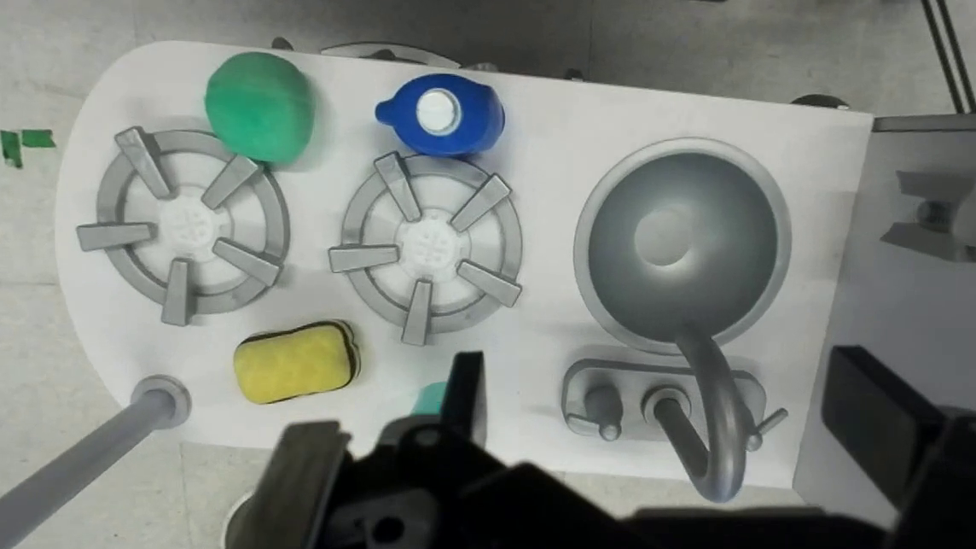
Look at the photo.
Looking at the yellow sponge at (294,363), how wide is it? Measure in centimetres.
5.0 cm wide.
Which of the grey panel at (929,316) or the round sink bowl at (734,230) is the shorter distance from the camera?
It looks like the grey panel is nearer.
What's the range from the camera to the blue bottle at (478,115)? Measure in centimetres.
The depth is 39.0 cm.
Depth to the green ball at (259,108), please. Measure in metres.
About 0.414 m from the camera.
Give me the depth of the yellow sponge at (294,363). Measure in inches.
Its depth is about 18.2 in.
